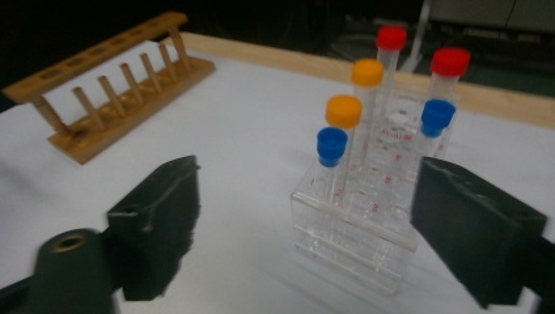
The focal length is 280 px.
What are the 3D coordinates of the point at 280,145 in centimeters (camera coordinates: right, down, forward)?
(0.5, -1.3, 32.4)

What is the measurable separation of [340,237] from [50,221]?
11.03 inches

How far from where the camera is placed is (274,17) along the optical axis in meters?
1.466

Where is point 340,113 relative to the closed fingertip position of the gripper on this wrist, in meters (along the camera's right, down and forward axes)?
(0.028, -0.034, 0.051)

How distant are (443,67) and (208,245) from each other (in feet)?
0.731

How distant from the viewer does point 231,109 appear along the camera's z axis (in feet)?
1.255

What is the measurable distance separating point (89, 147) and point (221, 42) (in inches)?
14.04

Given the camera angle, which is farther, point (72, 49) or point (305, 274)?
point (72, 49)

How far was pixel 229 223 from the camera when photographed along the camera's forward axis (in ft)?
0.851

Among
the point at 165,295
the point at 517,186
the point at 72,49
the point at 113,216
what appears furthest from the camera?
the point at 72,49

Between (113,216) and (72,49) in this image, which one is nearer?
(113,216)

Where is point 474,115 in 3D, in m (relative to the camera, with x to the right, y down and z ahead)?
(0.231, -0.049, 0.329)

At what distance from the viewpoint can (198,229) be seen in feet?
0.844

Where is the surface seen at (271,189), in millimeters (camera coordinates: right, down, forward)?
(-5, 31, 282)

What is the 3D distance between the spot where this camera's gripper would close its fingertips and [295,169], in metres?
0.186

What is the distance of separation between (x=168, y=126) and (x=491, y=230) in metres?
0.363

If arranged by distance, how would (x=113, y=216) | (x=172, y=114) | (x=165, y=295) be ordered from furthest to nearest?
(x=172, y=114)
(x=165, y=295)
(x=113, y=216)

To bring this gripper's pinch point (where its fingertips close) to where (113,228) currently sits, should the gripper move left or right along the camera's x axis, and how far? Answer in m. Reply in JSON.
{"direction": "left", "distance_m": 0.045}

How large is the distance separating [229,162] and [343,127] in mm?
173

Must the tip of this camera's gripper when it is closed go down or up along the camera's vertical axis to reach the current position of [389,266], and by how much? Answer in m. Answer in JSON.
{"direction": "down", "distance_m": 0.065}

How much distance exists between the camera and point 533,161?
27.5cm

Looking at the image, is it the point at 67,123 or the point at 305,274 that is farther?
the point at 67,123

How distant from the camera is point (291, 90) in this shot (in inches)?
15.74

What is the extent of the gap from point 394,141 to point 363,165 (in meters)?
0.035

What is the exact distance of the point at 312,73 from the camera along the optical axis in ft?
1.525

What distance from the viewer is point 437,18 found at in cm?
139.9

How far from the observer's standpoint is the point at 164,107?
0.398m
